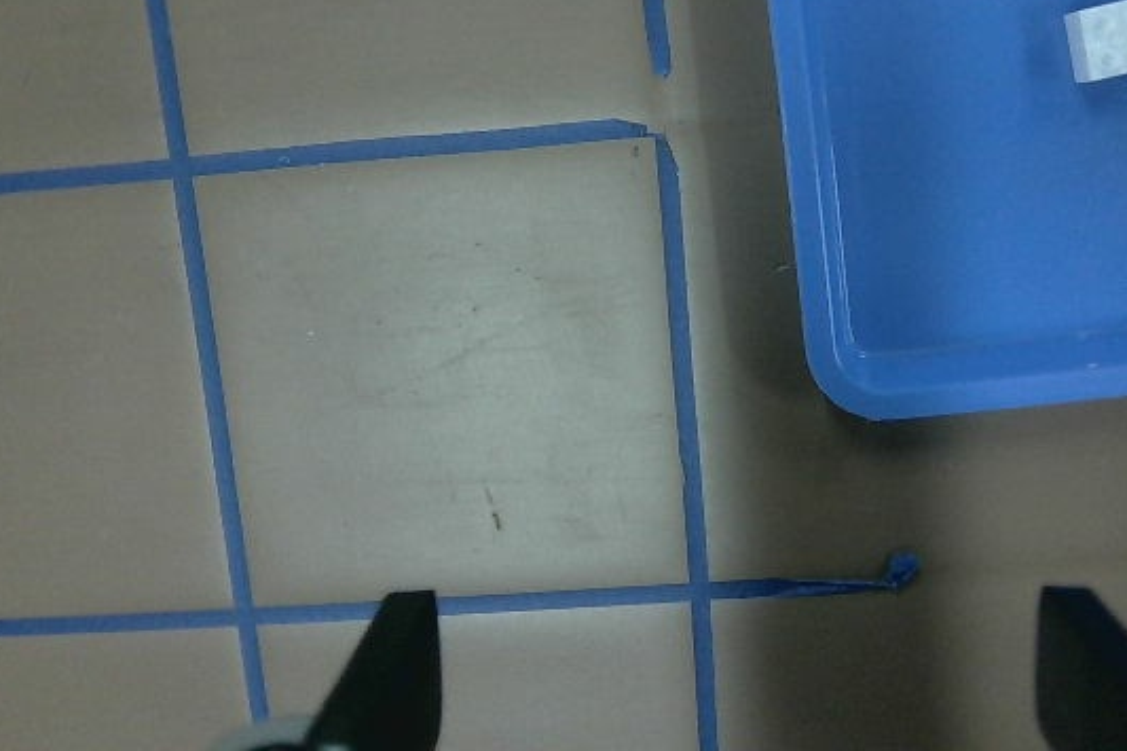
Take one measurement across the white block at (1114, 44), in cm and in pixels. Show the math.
Actual span ≈ 3.0 cm
Edges: (1105, 6), (1121, 74)
Apparent span = √((1121 − 1105)² + (74 − 6)²) = 70 px
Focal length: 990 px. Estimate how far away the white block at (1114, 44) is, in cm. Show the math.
Depth = focal length × actual span / apparent span = 990 × 3.0 / 70 = 42.4 cm
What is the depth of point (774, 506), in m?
0.481
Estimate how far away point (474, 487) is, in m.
0.488
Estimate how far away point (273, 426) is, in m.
0.488
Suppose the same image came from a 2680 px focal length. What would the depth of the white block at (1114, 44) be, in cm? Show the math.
Depth = focal length × actual span / apparent span = 2680 × 3.0 / 70 = 114.9 cm
